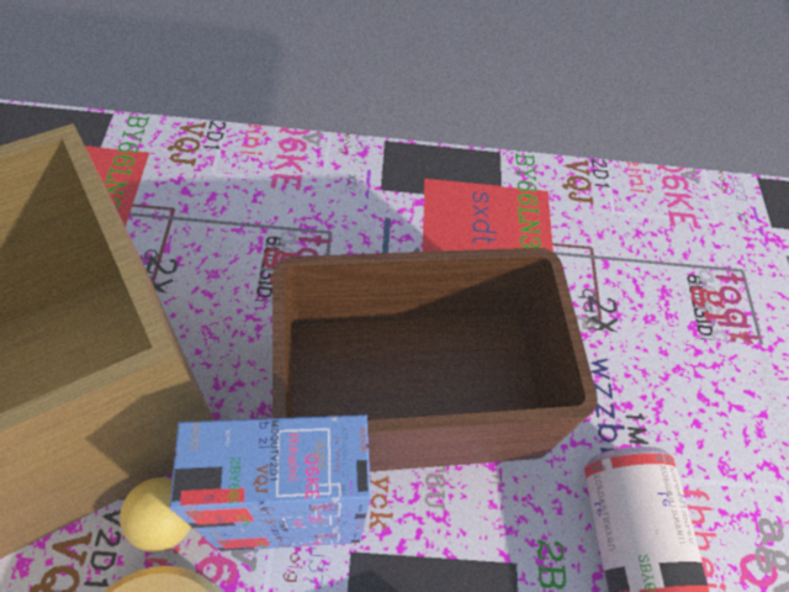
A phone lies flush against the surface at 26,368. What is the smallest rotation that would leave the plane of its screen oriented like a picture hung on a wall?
roughly 90 degrees

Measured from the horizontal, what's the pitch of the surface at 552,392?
roughly 90 degrees

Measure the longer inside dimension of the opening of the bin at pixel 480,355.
roughly 16.3 cm

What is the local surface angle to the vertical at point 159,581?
roughly 90 degrees

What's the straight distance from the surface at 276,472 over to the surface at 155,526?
roughly 11.8 cm

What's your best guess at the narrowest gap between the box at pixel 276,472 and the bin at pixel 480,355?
roughly 0.5 cm

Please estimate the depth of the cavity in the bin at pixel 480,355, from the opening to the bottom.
roughly 7.7 cm

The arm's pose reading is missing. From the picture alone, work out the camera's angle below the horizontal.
roughly 60 degrees

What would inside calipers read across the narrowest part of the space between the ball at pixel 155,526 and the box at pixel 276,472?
roughly 1.3 cm

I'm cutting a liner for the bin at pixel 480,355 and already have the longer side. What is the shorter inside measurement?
roughly 9.7 cm

